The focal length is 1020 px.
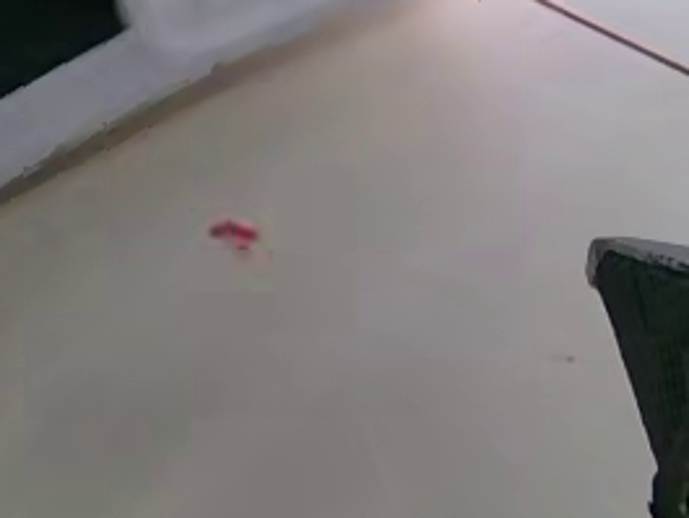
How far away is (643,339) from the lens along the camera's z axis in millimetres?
97

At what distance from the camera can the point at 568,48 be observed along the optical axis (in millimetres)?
312

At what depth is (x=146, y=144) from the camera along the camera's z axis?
276 millimetres

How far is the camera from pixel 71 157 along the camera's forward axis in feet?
0.887

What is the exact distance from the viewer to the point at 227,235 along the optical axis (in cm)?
26.2

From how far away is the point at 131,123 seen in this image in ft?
0.921

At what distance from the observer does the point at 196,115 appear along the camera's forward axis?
0.930 feet
